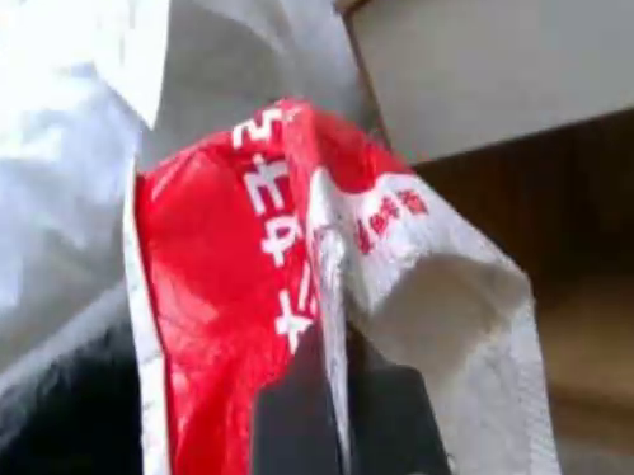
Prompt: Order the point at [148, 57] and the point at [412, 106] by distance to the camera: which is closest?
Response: point at [148, 57]

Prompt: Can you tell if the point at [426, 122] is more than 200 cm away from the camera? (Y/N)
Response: N

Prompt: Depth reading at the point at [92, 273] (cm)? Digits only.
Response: 59.0

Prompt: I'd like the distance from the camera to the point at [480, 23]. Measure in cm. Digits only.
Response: 55.0

